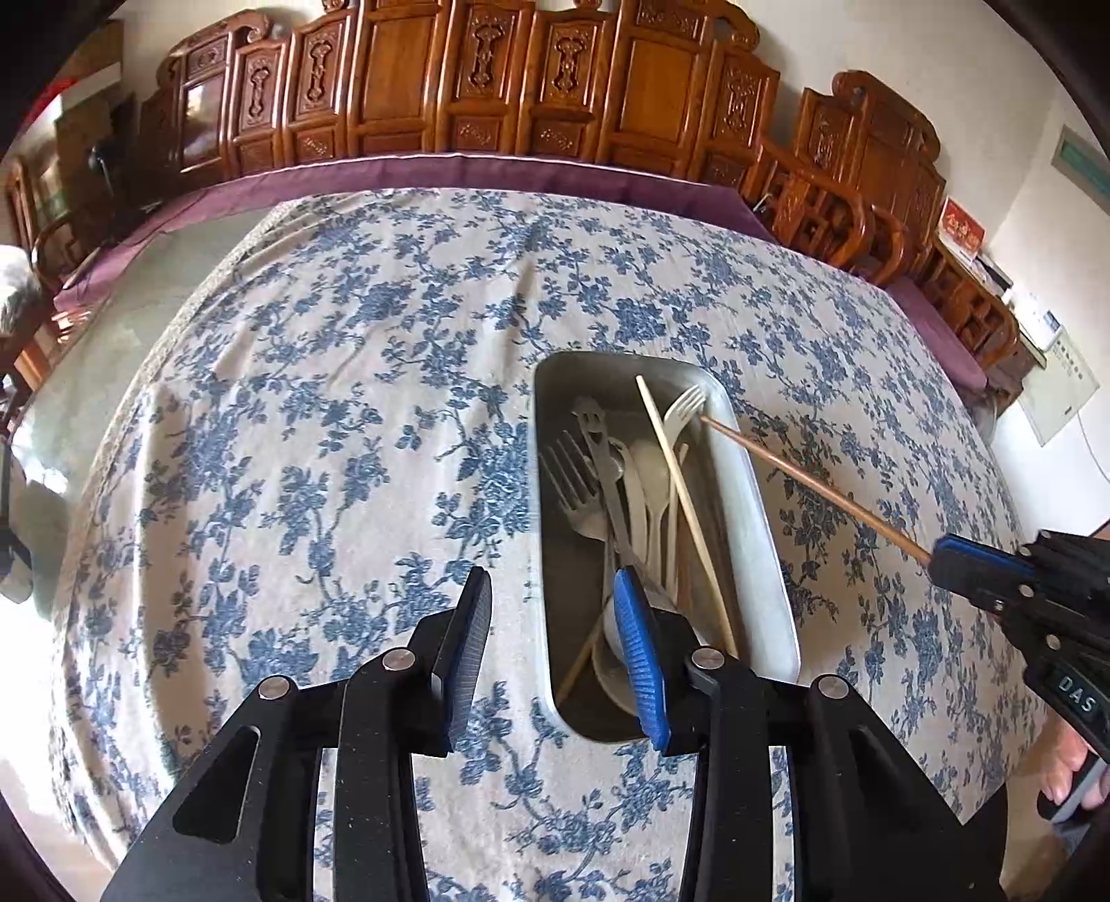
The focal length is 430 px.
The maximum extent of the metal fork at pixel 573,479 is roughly 5.8 cm.
